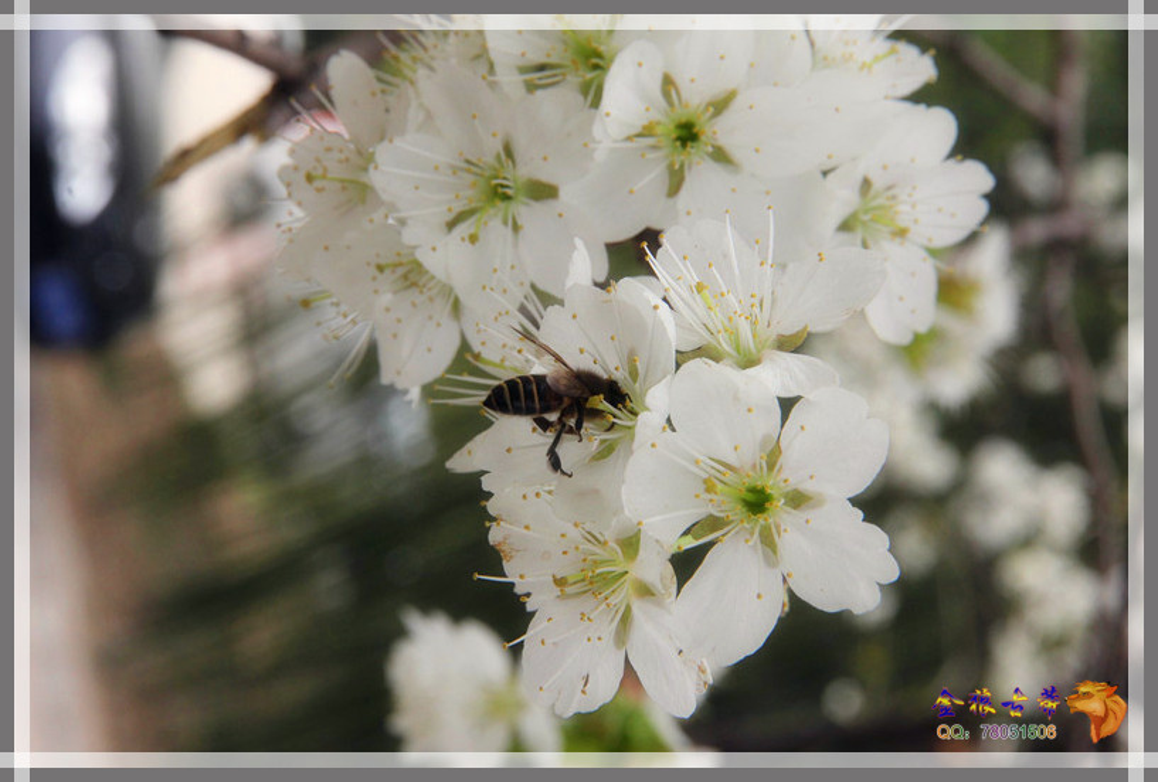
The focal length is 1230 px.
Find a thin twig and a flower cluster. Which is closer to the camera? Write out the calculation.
Thin twig: at (1079, 359), depth ≈ 19.3 cm
Flower cluster: at (666, 346), depth ≈ 9.8 cm
Comparison: 9.8 < 19.3
Closer to the camera: flower cluster
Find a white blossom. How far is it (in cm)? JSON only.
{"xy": [760, 503], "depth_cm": 10.1}
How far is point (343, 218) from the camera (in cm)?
11.6
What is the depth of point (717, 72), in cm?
10.6
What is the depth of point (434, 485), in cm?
21.4
